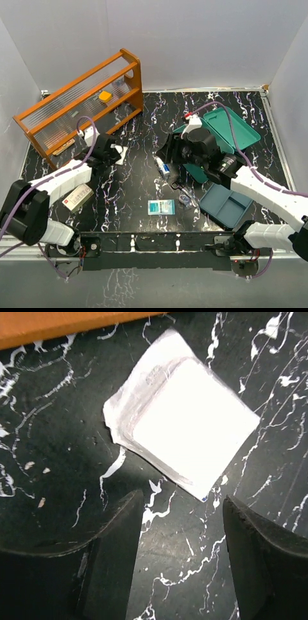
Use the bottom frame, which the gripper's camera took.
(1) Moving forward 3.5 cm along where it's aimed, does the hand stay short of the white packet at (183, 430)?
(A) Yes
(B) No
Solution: (A) Yes
